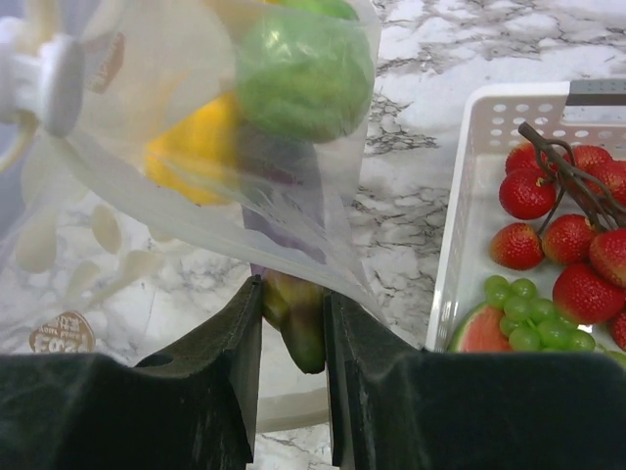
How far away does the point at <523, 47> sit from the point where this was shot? Around 35.9 centimetres.
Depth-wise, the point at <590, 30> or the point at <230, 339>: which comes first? The point at <230, 339>.
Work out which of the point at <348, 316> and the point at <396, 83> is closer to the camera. The point at <348, 316>.
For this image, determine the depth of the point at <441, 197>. Around 34.7 centimetres.
